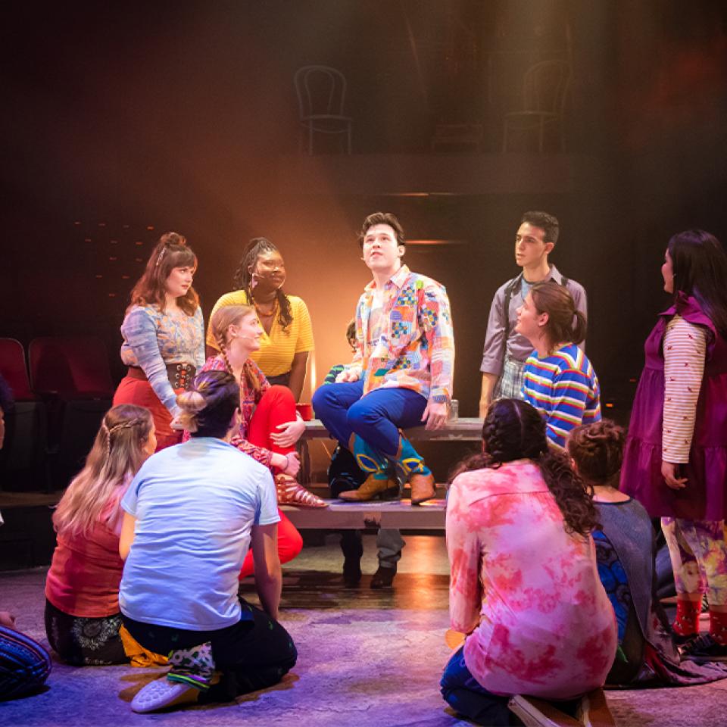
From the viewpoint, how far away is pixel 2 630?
9.26 feet

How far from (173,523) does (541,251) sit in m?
2.45

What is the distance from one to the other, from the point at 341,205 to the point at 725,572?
16.1 ft

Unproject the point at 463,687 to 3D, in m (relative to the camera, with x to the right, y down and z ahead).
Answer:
(0.28, 0.90, 2.62)

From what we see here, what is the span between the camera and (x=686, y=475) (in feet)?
10.9

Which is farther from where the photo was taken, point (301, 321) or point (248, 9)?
point (248, 9)

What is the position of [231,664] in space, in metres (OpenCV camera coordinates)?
(-0.40, 0.91, 2.85)

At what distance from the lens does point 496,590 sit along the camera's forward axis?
2.48 meters

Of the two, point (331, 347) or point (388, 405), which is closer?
point (388, 405)

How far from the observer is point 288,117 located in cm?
799

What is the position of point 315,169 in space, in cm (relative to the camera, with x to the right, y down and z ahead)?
(-38, -155, 752)

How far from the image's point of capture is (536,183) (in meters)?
7.42

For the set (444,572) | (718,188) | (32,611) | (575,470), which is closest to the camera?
(575,470)

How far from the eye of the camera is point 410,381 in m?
4.15

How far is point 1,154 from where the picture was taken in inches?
283

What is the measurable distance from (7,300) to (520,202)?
4016 mm

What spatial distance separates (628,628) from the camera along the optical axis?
2.86 metres

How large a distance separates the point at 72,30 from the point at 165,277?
3.96m

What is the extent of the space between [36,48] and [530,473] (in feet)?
20.3

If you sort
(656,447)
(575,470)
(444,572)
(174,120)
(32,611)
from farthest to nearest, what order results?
(174,120) > (444,572) > (32,611) > (656,447) > (575,470)

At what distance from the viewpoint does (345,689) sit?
2.96m

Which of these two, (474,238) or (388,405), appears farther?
(474,238)

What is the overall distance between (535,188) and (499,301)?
3096mm
